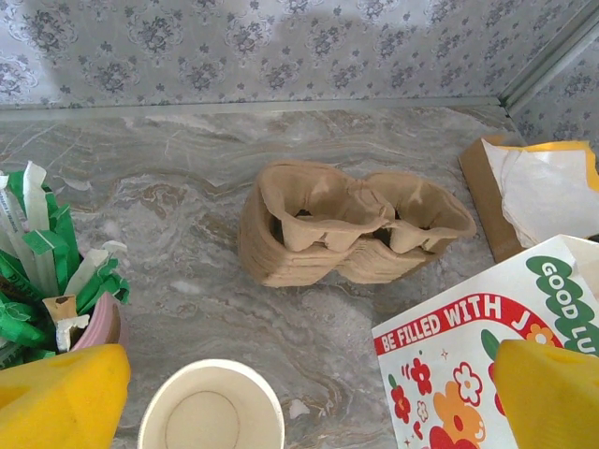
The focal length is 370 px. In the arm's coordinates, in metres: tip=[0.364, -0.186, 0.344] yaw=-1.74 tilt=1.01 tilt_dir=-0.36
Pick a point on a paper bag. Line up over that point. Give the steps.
Paper bag: at (437, 348)
Where the gripper would land: (219, 418)
Offset right in the picture ≈ 0.184 m
Offset up in the picture ≈ 0.057 m
Picture right, in the arm's axes = (cos(yaw), sin(yaw)) = (cos(-1.74), sin(-1.74)) = (-0.168, -0.986)
Picture up, in the arm's axes = (-sin(yaw), cos(yaw)) = (0.986, -0.168)
Move = offset right × picture right + offset up × picture up = 0.184 × (-0.168, -0.986) + 0.057 × (0.986, -0.168) = (0.025, -0.191) m
Goal = tip + move = (0.364, -0.186) + (0.025, -0.191) = (0.389, -0.377) m
Distance to move = √(0.025² + (-0.191)²) = 0.193 m
Lined up before moving (within 0.02 m)? 0.193 ≥ 0.02, so no
